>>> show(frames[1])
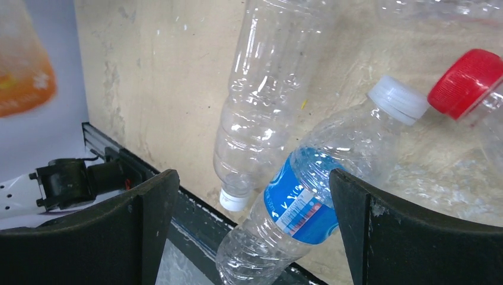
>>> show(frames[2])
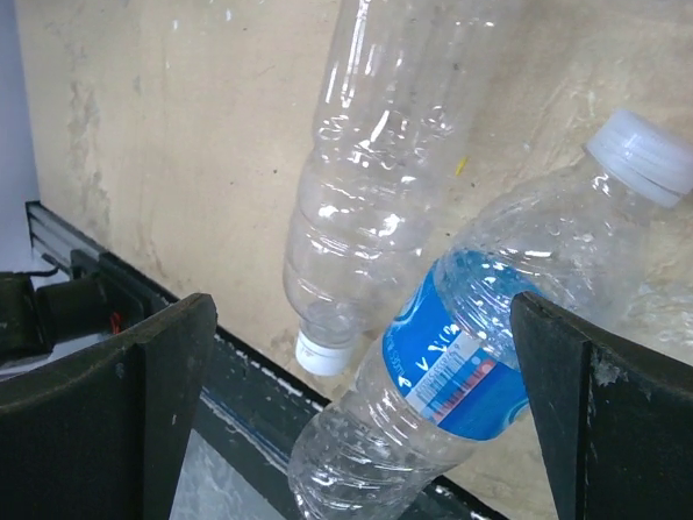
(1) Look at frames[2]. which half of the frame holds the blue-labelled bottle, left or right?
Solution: Right.
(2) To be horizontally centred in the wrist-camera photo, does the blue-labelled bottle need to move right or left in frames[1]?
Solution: Left.
